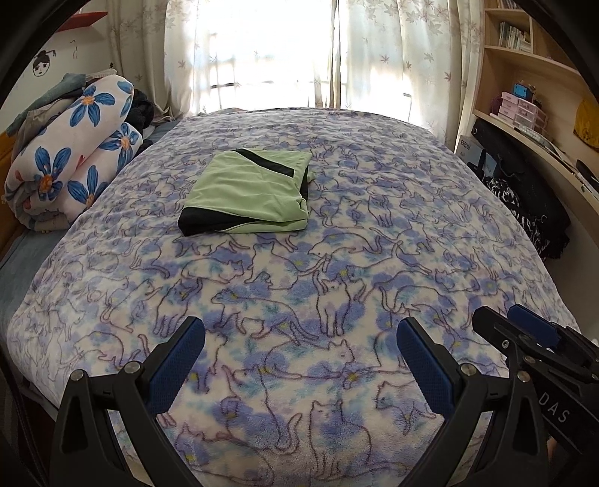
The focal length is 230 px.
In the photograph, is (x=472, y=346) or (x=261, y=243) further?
(x=261, y=243)

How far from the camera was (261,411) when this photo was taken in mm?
215

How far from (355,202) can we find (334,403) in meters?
0.437

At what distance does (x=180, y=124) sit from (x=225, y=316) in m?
1.244

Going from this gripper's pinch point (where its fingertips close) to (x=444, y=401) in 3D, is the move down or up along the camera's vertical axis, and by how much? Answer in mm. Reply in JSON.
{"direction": "down", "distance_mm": 20}

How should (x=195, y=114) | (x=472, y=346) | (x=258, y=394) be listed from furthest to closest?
(x=195, y=114) > (x=472, y=346) > (x=258, y=394)

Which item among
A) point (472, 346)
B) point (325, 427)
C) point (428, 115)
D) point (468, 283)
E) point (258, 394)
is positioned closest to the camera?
point (325, 427)

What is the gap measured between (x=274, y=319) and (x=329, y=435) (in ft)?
0.579

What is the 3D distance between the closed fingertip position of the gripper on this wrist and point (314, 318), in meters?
0.200

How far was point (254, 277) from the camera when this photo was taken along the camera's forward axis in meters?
0.374

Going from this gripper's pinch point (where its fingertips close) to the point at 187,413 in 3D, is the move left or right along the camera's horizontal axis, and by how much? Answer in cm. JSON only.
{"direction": "left", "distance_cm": 13.0}

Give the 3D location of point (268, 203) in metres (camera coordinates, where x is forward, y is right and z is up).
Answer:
(0.459, -0.060, 0.103)

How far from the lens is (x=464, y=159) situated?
1.107m

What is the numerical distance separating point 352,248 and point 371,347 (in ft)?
0.652

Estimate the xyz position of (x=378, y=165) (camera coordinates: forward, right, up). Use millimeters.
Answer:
(669, 258, 286)

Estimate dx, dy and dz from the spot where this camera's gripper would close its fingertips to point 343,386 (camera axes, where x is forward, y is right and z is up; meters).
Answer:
(0.112, 0.055, -0.125)

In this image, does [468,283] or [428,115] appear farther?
[428,115]

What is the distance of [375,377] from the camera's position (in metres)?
0.251

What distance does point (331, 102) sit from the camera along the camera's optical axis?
1186 millimetres

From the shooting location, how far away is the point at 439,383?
66mm

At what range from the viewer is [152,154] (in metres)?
0.765

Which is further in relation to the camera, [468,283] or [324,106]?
[324,106]

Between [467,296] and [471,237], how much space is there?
0.664ft

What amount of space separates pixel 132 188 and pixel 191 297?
0.545 m

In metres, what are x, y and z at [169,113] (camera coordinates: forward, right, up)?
(1.117, -0.829, 0.912)

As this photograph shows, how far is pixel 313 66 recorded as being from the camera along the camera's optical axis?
3.327ft

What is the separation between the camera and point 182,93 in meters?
1.066
